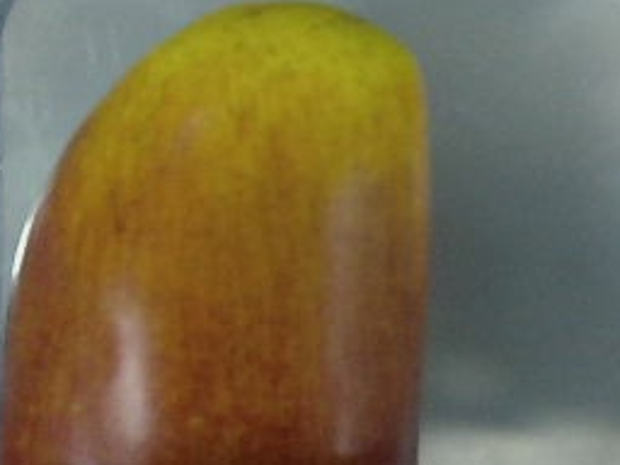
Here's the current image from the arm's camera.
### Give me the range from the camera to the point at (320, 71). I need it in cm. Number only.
15.7

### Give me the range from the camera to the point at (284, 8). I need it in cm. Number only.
17.1

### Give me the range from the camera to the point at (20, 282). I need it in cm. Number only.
16.7

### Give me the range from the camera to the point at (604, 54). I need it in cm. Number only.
19.4

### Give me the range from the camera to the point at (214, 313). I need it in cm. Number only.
15.0

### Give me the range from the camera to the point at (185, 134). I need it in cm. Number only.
15.2

